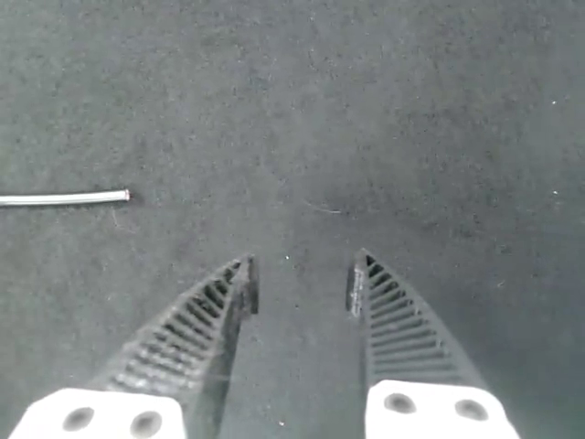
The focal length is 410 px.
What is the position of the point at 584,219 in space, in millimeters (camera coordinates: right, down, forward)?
(122, 3, 170)

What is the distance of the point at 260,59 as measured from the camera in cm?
17.7

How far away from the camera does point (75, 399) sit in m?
0.075

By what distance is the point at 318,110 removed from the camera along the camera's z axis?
17.5 cm

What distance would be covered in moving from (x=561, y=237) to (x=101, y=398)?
17.5 cm

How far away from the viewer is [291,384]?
16.8cm

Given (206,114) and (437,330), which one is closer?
(437,330)

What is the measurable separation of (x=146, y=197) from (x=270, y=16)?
93 mm

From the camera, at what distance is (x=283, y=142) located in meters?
0.175

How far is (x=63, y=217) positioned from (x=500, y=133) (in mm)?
185

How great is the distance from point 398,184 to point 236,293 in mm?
91

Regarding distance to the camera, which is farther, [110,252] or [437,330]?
[110,252]

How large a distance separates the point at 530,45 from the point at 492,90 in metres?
0.026

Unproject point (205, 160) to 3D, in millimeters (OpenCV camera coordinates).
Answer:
(-35, -22, 174)

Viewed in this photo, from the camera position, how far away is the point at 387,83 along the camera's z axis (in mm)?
176

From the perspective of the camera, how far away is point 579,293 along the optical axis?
168 mm

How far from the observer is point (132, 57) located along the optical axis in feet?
0.584

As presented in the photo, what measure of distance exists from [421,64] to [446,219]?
0.066m

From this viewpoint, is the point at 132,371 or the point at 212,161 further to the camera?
the point at 212,161

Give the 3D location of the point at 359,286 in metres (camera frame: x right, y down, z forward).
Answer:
(0.020, 0.021, 0.117)

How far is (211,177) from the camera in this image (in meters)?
0.174
